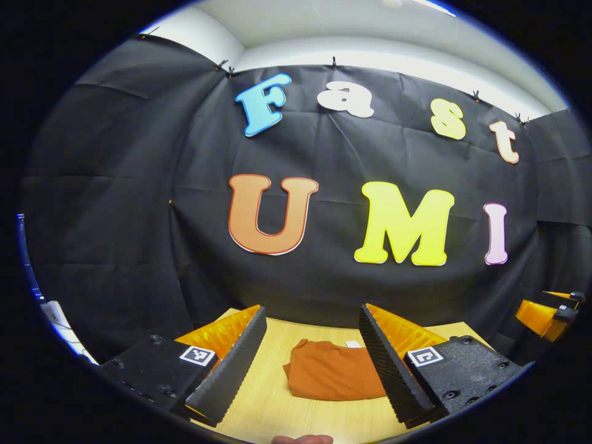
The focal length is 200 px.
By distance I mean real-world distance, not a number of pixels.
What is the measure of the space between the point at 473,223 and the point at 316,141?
2.235ft

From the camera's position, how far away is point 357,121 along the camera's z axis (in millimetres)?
594

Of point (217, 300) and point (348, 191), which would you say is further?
point (217, 300)

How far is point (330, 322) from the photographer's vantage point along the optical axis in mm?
631

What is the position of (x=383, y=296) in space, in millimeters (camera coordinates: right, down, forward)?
(296, 294, 582)

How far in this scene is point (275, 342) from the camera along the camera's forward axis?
0.521m

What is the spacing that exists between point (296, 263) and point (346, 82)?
82.8 cm

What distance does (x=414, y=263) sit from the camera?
0.559 metres

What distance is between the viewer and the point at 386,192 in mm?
579

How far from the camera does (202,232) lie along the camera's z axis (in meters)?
0.665

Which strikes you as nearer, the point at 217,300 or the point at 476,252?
the point at 476,252

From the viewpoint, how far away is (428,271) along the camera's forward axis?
544 millimetres

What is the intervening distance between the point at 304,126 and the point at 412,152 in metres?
0.395

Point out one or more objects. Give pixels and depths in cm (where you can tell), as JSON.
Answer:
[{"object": "folded orange garment", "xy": [332, 374], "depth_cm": 35.1}, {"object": "wooden counter", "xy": [271, 401]}]

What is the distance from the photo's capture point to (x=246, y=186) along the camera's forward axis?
659mm

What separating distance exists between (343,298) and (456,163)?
2.295 feet

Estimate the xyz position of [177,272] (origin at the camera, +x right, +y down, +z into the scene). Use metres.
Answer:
(-0.486, 0.227, 0.675)
